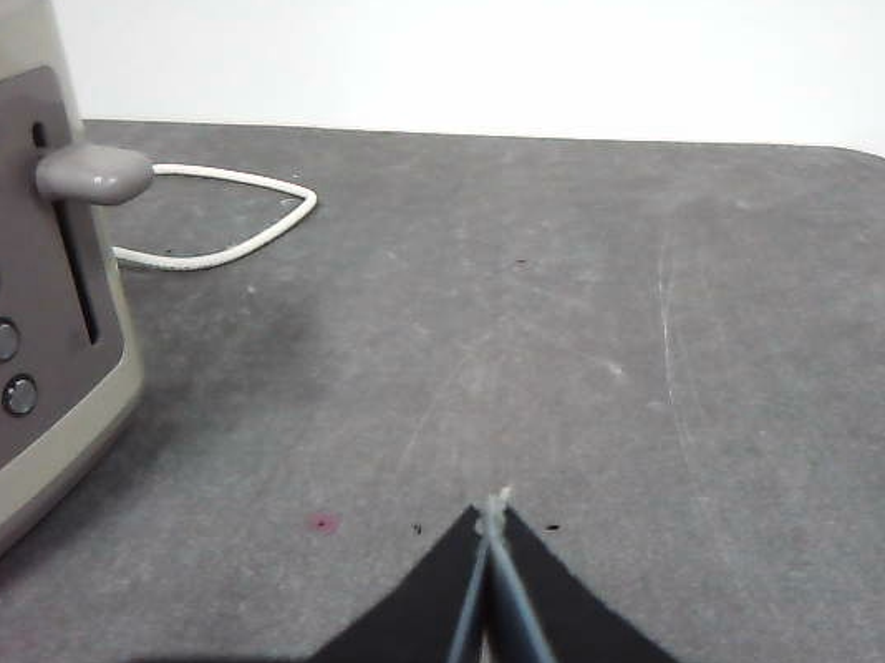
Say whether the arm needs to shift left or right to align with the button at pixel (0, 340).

left

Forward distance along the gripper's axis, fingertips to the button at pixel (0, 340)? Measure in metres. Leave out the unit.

0.102

